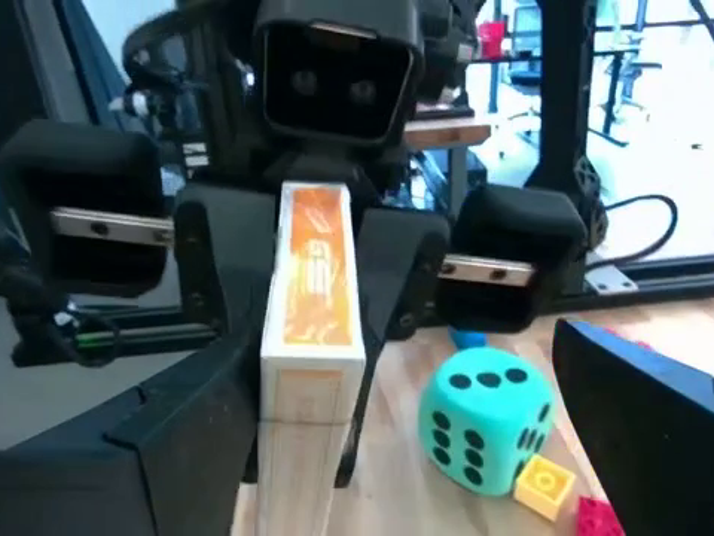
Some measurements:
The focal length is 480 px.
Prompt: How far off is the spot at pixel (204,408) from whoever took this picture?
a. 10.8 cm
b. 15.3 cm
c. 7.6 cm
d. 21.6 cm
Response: c. 7.6 cm

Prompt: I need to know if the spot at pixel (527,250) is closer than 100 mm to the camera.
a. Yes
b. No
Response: b. No

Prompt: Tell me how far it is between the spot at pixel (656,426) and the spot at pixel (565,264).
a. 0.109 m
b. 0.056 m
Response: a. 0.109 m

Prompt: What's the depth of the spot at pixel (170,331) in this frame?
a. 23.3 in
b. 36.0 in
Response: a. 23.3 in

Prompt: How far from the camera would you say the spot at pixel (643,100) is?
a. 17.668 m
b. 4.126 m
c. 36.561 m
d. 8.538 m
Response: b. 4.126 m

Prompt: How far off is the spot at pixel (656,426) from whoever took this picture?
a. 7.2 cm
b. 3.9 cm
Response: a. 7.2 cm

